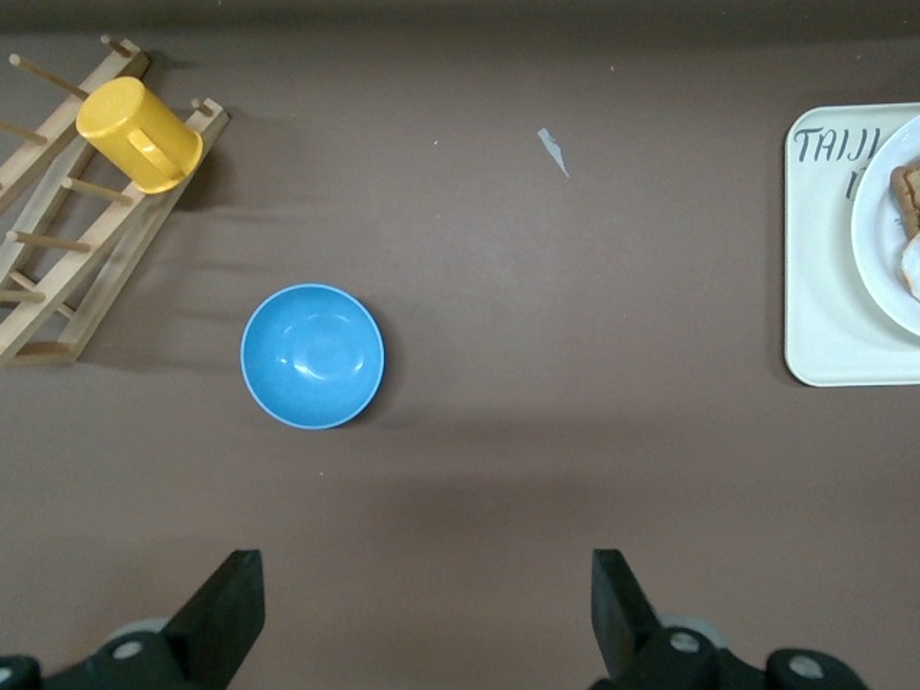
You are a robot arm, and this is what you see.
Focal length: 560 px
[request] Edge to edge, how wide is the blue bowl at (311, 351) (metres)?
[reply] It measures about 0.133 m.
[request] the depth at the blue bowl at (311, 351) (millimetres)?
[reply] Roughly 555 mm.
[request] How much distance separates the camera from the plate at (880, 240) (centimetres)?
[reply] Its depth is about 52.7 cm.
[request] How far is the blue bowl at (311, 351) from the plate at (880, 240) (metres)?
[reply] ~0.561 m
